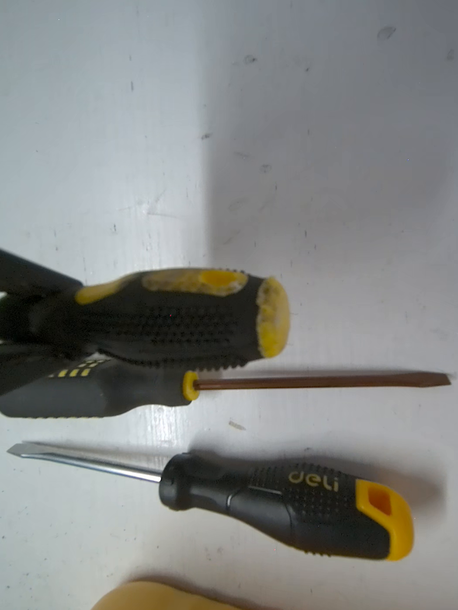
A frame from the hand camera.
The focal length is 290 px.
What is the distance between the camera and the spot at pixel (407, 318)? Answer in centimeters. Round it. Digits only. 11
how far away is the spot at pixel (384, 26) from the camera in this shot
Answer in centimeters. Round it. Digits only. 11
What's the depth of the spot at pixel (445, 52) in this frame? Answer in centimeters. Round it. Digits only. 11
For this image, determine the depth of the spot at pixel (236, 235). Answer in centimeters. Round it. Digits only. 13
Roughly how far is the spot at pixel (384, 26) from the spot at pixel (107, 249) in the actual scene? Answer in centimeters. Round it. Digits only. 14
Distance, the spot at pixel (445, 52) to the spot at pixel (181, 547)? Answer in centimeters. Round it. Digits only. 24
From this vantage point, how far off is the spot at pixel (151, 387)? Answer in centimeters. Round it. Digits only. 13
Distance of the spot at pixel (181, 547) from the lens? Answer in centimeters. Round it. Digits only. 15
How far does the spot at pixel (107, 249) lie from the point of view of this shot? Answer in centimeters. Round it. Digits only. 15
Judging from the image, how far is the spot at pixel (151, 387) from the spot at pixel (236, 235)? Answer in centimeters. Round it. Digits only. 8
